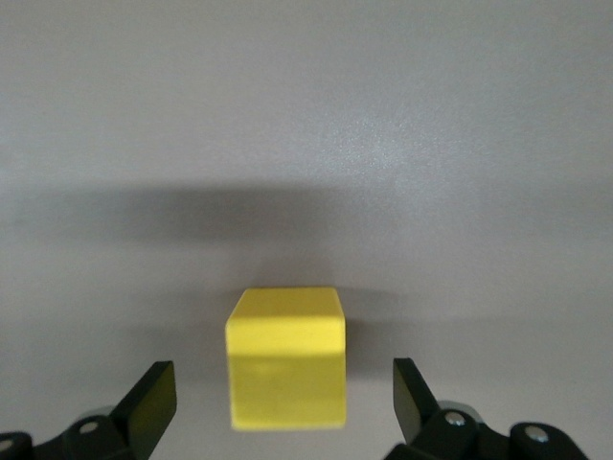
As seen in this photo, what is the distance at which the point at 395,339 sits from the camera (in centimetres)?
19.7

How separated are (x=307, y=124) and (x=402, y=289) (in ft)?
0.321

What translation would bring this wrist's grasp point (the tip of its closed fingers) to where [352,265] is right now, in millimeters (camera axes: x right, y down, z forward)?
(34, -42, 28)

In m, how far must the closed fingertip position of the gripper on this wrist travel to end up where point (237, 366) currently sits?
0.022

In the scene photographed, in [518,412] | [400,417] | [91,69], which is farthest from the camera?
[518,412]

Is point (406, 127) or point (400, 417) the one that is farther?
point (406, 127)

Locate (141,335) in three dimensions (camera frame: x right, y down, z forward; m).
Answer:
(-0.089, 0.055, 0.196)

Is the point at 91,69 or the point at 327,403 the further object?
the point at 91,69

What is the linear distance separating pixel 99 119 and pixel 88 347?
0.391ft

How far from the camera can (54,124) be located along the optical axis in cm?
18.2

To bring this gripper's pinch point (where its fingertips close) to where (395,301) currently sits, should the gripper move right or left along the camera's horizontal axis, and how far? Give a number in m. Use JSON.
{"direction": "right", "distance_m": 0.056}

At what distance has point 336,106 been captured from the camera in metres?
0.182

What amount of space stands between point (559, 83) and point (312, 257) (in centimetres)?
15.0

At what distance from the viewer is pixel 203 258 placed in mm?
191

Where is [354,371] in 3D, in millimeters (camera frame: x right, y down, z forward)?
(25, 75, 199)

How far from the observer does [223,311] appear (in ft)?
0.638

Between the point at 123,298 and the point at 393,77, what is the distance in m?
0.178

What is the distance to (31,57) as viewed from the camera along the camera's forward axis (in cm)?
17.9

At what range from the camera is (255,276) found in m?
0.193

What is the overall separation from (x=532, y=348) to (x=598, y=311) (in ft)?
0.130

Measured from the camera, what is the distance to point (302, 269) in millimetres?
192

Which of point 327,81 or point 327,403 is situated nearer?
point 327,403

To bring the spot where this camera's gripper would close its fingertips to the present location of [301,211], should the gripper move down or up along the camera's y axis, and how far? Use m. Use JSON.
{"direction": "up", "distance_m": 0.070}

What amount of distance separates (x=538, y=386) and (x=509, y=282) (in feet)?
0.204

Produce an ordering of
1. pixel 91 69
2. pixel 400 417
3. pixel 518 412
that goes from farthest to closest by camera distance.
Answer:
pixel 518 412 → pixel 91 69 → pixel 400 417

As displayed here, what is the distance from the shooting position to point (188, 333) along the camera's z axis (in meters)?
0.196

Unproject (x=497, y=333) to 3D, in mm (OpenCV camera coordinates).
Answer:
(101, 55, 197)
